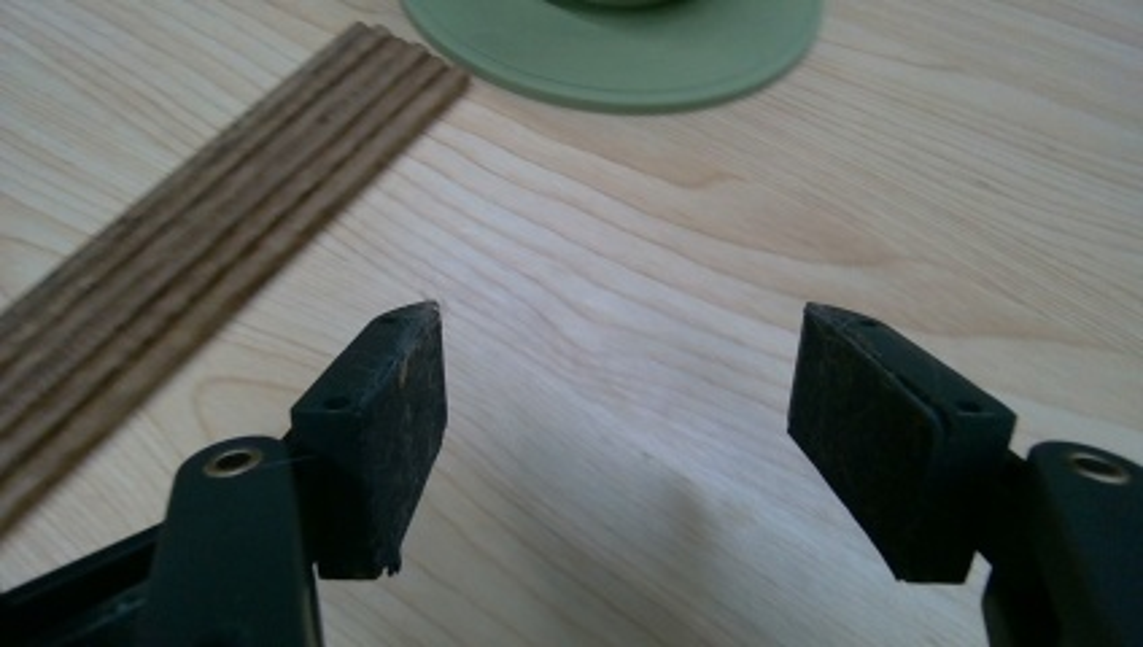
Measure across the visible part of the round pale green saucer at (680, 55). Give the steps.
Real span ≈ 12.1 cm
Edges: (446, 56), (801, 56)
Apparent span = 801 - 446 = 355 px
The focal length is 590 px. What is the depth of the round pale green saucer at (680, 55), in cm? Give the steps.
Distance from the camera = focal length · real span / apparent span = 590 · 12.1 / 355 = 20.1 cm
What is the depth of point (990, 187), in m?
0.181
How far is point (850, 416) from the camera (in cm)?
8.2
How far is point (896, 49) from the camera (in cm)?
21.4
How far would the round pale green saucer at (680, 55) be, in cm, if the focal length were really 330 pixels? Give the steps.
Distance from the camera = focal length · real span / apparent span = 330 · 12.1 / 355 = 11.2 cm
